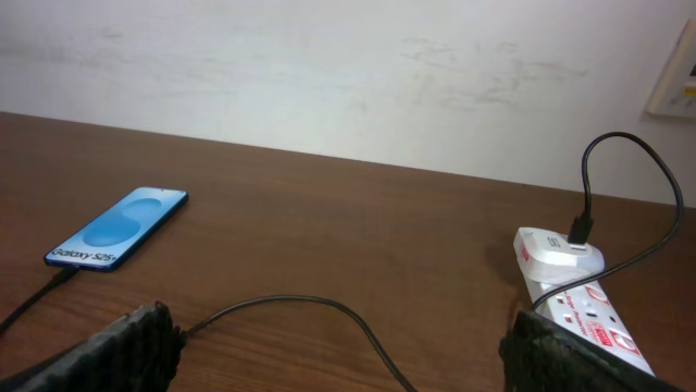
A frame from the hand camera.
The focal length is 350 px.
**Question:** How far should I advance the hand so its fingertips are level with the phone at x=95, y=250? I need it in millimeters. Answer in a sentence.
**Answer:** For the fingertips to be even with the phone at x=95, y=250, the arm must advance 230 mm.

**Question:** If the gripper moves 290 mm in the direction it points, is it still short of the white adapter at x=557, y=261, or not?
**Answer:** No.

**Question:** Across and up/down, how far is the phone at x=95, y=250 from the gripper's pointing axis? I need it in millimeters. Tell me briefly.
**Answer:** Move the gripper 259 mm left and 131 mm down.

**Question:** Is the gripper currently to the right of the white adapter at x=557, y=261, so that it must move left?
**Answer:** No.

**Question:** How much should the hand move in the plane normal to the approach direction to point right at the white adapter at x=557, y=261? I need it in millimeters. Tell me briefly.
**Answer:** Go 197 mm right and 122 mm down.

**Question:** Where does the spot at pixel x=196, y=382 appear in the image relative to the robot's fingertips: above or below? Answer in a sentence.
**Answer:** The spot at pixel x=196, y=382 appears below the robot's fingertips in the image.

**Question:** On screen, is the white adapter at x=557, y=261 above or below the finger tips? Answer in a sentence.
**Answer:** The white adapter at x=557, y=261 appears above the finger tips in the picture.

